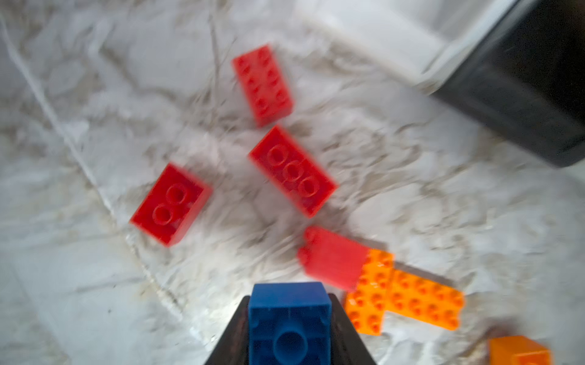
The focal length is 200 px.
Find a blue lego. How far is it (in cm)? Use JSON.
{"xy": [289, 309], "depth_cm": 7.7}
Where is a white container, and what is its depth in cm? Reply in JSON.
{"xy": [419, 37], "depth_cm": 14.2}
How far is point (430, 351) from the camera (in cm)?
17.8
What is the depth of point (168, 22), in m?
0.170
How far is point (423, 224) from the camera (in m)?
0.182
